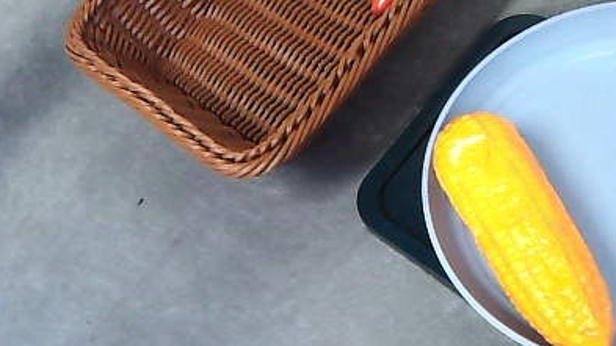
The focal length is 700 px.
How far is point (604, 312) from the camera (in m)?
0.312
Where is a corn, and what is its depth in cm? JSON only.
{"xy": [491, 176], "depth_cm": 33.6}
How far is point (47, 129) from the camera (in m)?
0.507
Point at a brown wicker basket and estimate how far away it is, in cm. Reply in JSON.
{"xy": [237, 55], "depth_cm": 46.8}
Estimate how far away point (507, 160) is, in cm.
33.8
